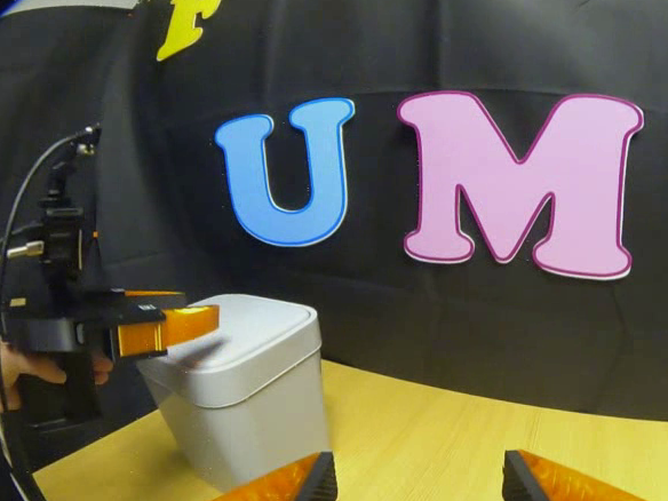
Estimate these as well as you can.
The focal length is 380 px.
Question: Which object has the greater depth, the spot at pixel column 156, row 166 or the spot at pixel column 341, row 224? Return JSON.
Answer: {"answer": "spot at pixel column 156, row 166"}

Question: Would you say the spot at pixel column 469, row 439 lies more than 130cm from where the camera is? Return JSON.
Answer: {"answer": false}

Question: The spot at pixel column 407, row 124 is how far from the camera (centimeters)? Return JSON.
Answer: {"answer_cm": 60.8}

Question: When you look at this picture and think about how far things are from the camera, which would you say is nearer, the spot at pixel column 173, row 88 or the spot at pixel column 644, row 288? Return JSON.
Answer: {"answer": "spot at pixel column 644, row 288"}

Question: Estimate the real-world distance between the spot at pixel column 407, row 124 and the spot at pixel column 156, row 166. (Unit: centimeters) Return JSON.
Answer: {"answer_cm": 87.9}

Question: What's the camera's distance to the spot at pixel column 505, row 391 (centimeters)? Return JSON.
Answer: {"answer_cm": 62.7}

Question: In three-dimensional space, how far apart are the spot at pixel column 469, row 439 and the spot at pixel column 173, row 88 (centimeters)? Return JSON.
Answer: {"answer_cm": 128.6}

